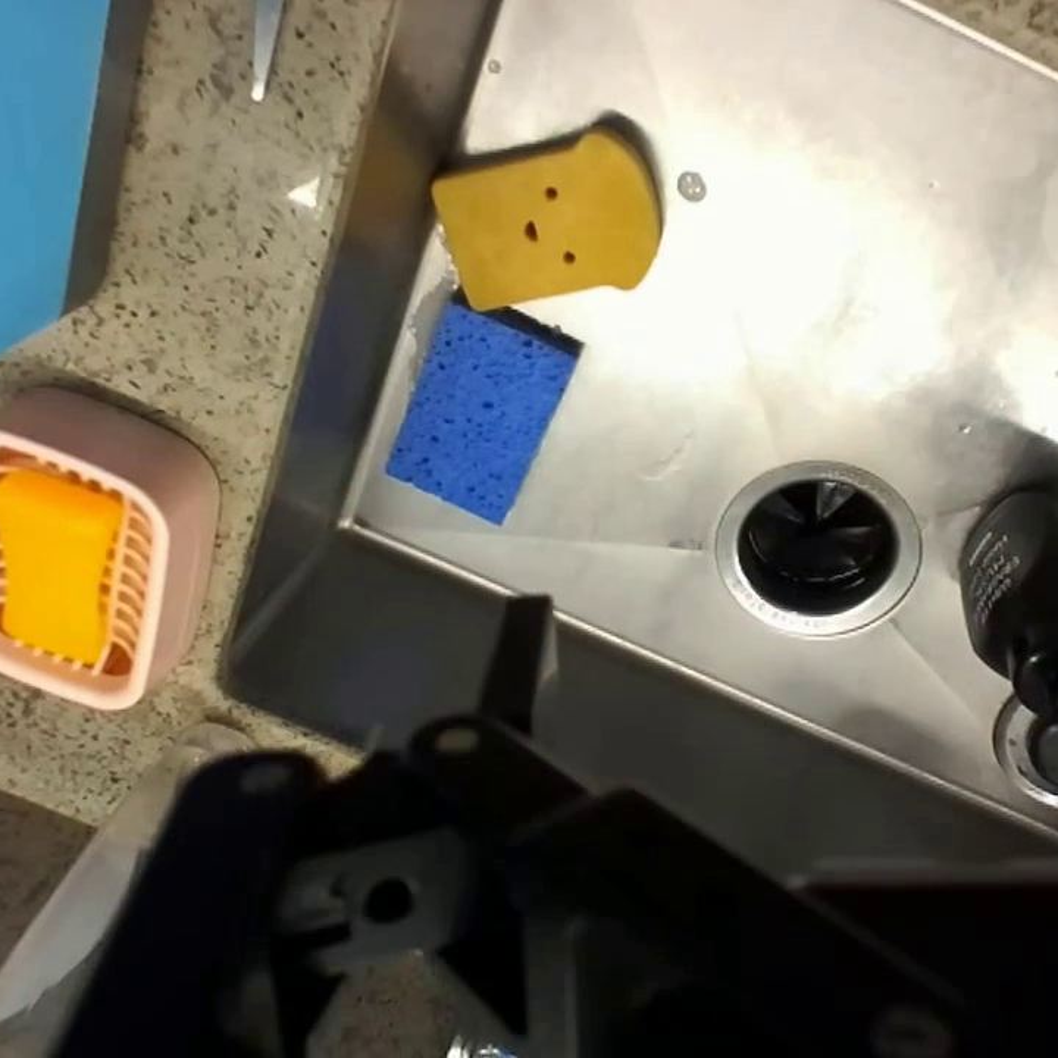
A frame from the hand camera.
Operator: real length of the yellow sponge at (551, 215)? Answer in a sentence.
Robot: I'd put the yellow sponge at (551, 215) at 4.2 inches.
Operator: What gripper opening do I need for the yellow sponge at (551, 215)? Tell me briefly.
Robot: Around 2.7 inches across.
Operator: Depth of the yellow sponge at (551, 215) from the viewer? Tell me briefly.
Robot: Estimated at 20.6 inches.
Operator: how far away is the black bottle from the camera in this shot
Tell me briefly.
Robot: 19.8 inches from the camera.
